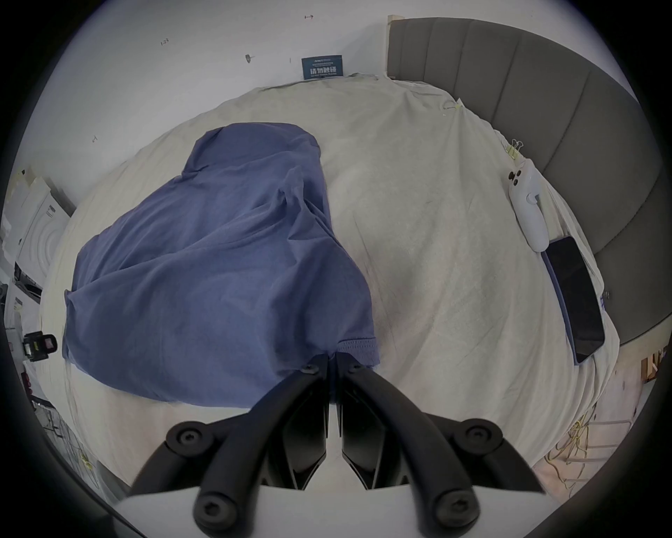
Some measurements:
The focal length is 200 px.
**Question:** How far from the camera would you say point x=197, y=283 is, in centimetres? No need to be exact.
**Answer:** Around 15cm.

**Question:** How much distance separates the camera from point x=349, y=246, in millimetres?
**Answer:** Looks like 175mm.

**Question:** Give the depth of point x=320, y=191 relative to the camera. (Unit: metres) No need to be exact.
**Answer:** About 0.19m.

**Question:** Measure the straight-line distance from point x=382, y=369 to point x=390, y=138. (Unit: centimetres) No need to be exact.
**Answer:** The distance is about 29cm.

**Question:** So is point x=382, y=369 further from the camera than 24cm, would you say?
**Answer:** No

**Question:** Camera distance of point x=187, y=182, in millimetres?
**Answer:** That's 221mm.

